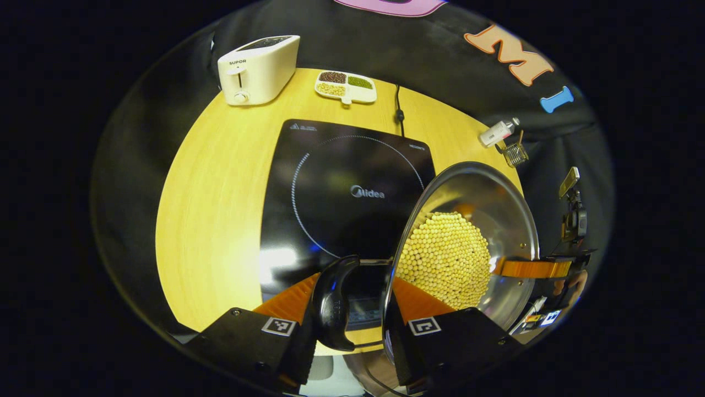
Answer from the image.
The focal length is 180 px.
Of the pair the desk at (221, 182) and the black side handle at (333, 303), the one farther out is the desk.
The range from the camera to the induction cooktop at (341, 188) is 23.0 cm.
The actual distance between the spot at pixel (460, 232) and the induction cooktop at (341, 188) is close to 17.5 cm.
